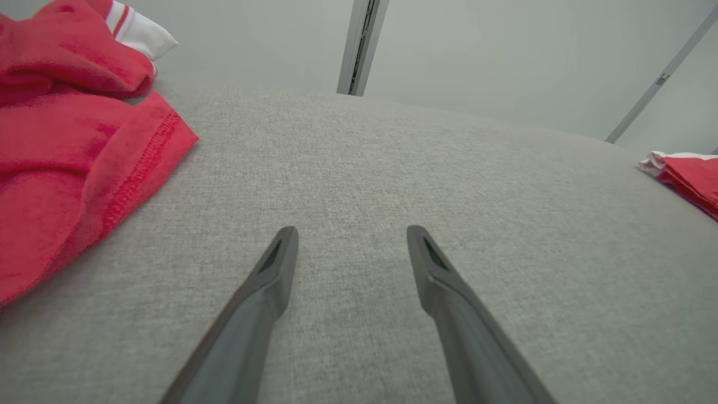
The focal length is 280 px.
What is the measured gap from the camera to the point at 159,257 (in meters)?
0.10

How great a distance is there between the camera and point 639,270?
0.16 metres

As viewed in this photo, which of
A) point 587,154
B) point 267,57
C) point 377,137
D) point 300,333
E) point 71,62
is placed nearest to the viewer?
point 300,333

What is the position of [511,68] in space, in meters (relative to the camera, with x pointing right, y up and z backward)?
(0.392, 0.377, -0.694)

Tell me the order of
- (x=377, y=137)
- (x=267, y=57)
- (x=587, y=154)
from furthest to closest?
(x=267, y=57)
(x=587, y=154)
(x=377, y=137)

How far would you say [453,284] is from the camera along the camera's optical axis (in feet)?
0.25

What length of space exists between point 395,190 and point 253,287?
0.347ft

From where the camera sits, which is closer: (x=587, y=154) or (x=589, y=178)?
(x=589, y=178)

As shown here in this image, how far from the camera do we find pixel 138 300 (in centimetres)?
8.6

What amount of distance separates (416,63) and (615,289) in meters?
0.63

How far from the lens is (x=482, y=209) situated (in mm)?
167

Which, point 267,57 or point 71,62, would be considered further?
point 267,57

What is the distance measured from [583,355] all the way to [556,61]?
87.2 cm

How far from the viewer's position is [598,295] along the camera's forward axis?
0.14 metres

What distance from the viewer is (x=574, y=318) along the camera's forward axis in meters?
0.12

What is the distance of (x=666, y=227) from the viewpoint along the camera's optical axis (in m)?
0.22

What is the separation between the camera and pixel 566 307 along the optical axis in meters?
0.12

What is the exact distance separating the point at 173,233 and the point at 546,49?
90.2cm

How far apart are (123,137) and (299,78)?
0.55 metres

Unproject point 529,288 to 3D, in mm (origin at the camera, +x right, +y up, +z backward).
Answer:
(80, -35, -128)

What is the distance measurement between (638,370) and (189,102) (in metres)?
0.29

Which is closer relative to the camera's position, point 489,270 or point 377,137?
point 489,270

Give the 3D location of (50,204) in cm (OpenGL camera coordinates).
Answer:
(-10.6, 0.4, -8.9)
